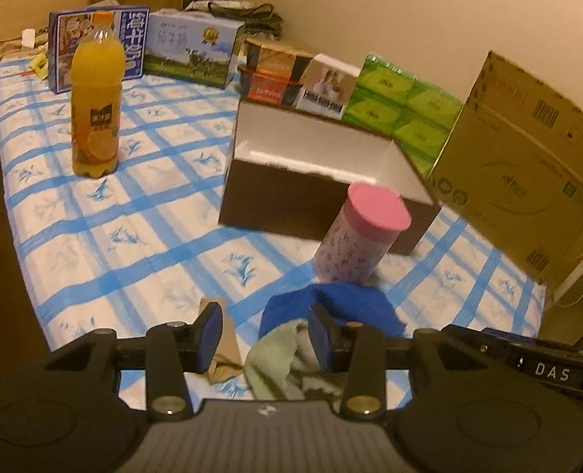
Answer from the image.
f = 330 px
Camera-to-pixel 497,142 range? Measure in mm. Reply in plain English. That's 622 millimeters.
Quick check: how far is pixel 96,117 from pixel 296,432? Measure in mm. Reply in plain English. The distance is about 511 millimeters.
Pixel 71,196 is further than pixel 473,363 by how much? Measure in mm. Reply in plain English. That's about 353 millimeters.
